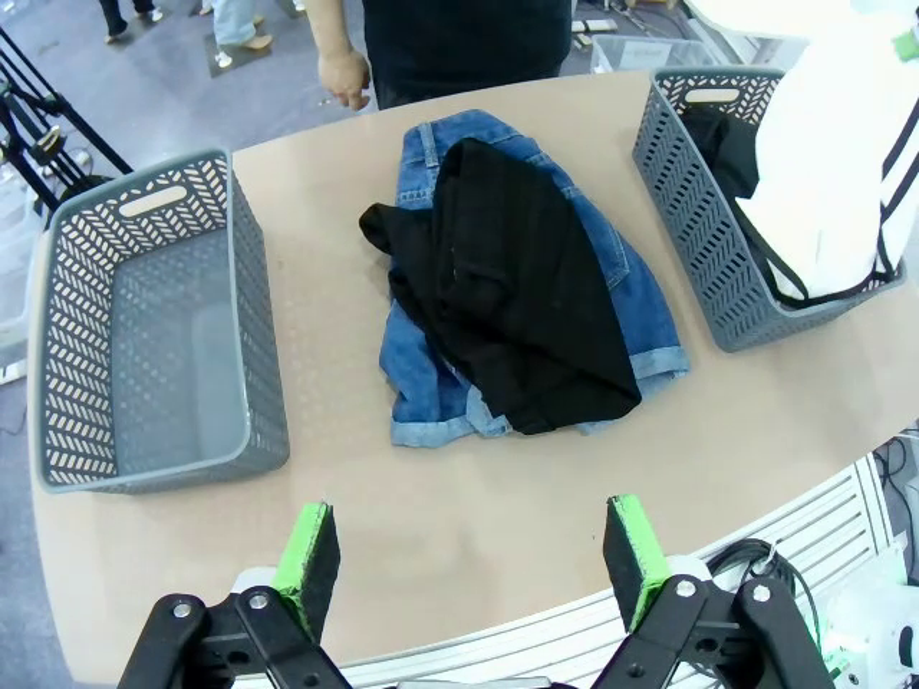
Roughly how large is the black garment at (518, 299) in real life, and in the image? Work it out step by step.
Actual span ≈ 26.6 cm
Edges: (435, 187), (608, 419)
Span in pixels = √((608 − 435)² + (419 − 187)²) = 289 px
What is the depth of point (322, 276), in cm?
53.2
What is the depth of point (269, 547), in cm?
44.1
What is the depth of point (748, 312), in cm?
42.7
